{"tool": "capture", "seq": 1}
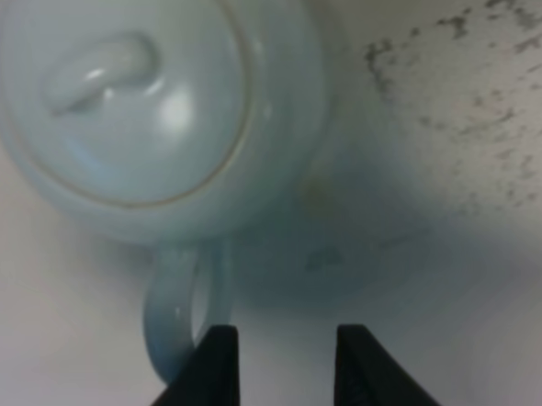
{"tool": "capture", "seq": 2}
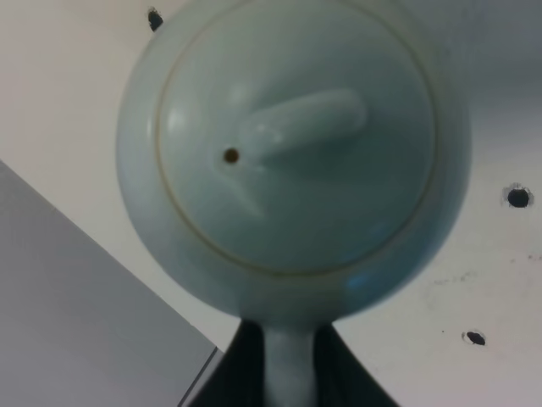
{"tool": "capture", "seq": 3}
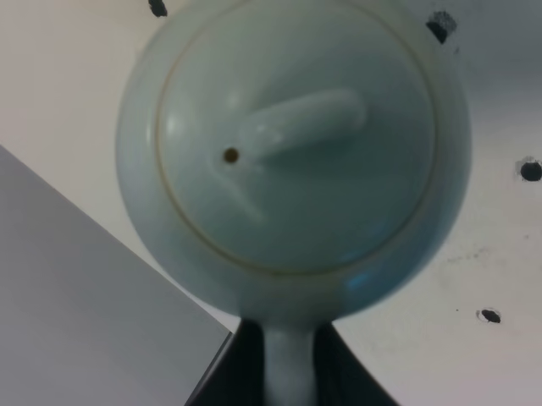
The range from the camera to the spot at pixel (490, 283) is 250 mm.
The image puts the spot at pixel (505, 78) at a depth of 174 mm.
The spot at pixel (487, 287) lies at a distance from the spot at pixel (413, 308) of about 51 mm.
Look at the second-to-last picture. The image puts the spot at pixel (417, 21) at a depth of 170 mm.
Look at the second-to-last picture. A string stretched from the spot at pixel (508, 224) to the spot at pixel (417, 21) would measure 93 mm.
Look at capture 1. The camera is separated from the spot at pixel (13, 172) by 176 mm.
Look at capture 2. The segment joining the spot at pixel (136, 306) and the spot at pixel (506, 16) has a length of 390 mm.
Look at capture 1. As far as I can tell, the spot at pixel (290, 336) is 178 mm from the camera.
